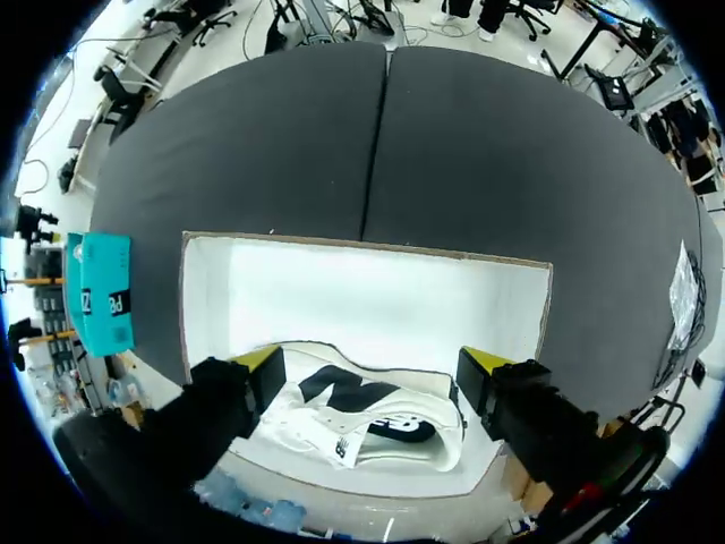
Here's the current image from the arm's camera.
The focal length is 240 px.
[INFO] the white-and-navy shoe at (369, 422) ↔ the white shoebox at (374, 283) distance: 16 cm
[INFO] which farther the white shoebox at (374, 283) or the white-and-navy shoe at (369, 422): the white shoebox
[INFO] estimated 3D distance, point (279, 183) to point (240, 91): 25 cm
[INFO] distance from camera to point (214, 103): 33 cm
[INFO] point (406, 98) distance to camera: 28 cm
